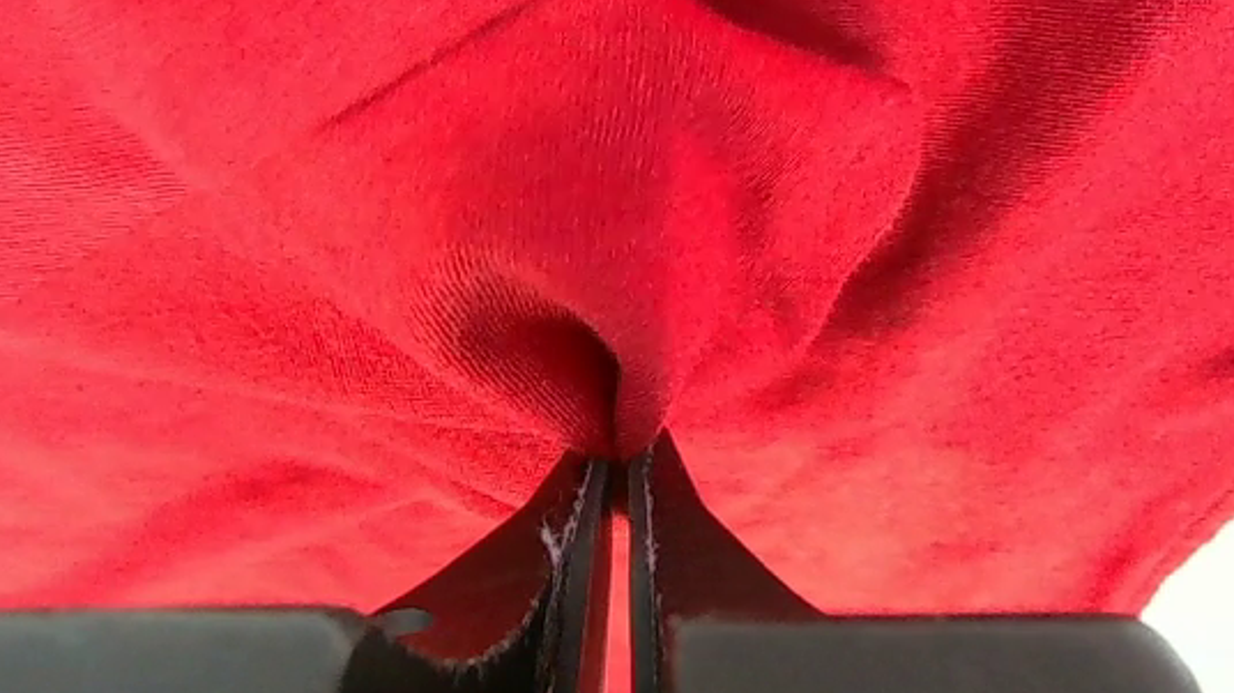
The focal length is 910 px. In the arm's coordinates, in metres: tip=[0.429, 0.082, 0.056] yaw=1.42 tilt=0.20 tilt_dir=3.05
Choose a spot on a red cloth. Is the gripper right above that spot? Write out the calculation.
Red cloth: pixel (896, 132)
Where the gripper would land: (632, 332)
Offset right in the image ≈ 0.042 m
Offset up in the image ≈ 0.045 m
Image right, in the arm's axes = (cos(yaw), sin(yaw)) = (cos(1.42), sin(1.42)) = (0.150, 0.989)
Image up, in the arm's axes = (-sin(yaw), cos(yaw)) = (-0.989, 0.150)
Move = offset right × image right + offset up × image up = 0.042 × (0.150, 0.989) + 0.045 × (-0.989, 0.150) = (-0.038, 0.048) m
Goal = tip + move = (0.429, 0.082) + (-0.038, 0.048) = (0.391, 0.130) m
Length of the move = √((-0.038)² + 0.048²) = 0.061 m
Lined up (within 0.02 m)? 0.061 ≥ 0.02, so no
